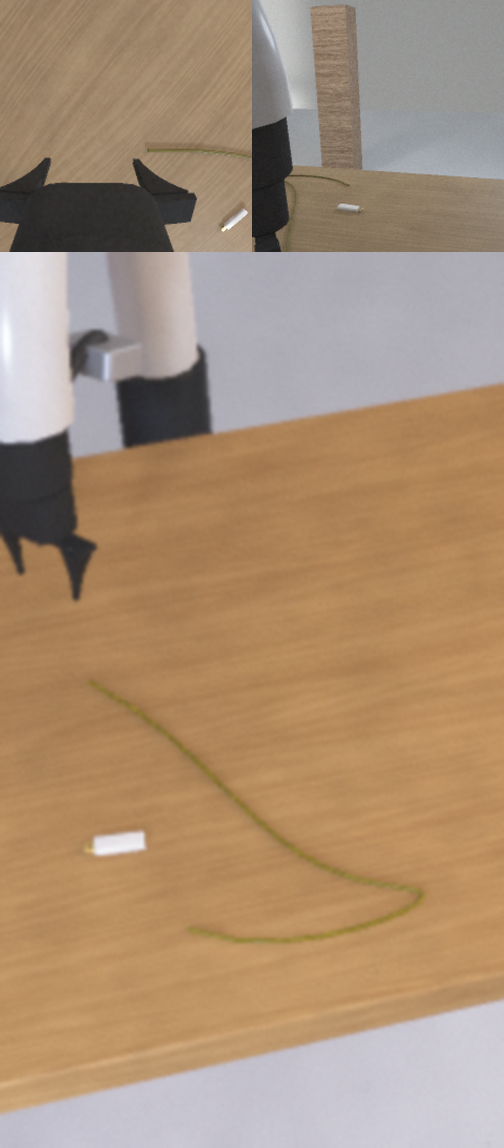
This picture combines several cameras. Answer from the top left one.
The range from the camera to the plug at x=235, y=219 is 28.5 cm.
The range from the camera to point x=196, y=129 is 22.9 cm.
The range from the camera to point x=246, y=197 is 28.1 cm.
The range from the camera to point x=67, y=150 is 21.7 cm.
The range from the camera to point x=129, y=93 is 20.5 cm.
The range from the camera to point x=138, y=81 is 20.3 cm.
